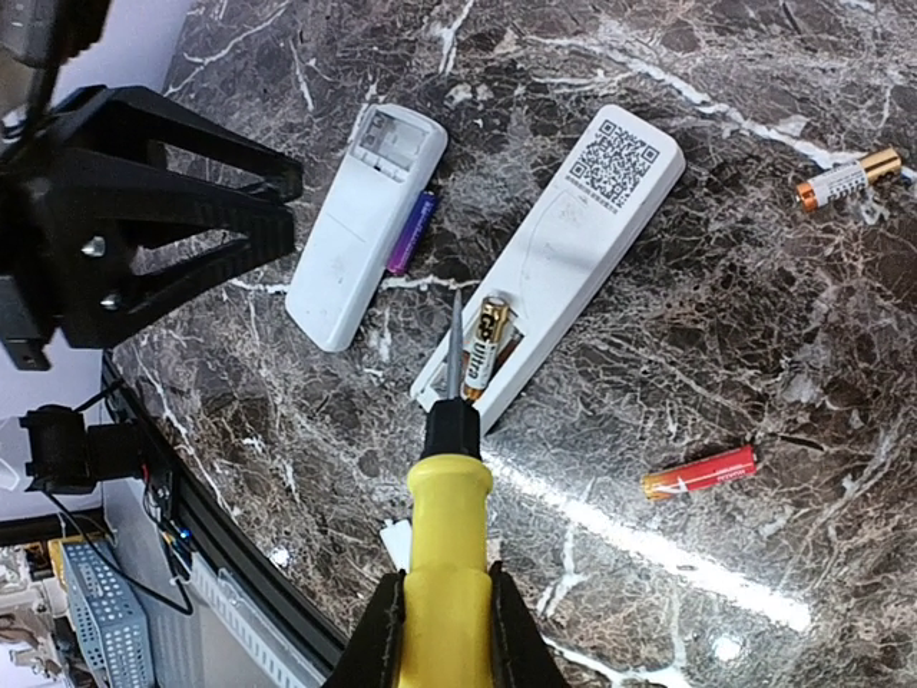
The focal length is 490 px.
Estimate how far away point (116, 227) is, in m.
0.122
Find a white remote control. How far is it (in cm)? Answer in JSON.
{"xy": [393, 156], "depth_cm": 23.3}
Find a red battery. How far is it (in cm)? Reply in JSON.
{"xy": [727, 466], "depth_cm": 14.8}
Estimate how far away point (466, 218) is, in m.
0.224
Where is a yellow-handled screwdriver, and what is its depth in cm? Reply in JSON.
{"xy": [447, 584], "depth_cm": 8.0}
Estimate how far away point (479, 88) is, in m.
0.218
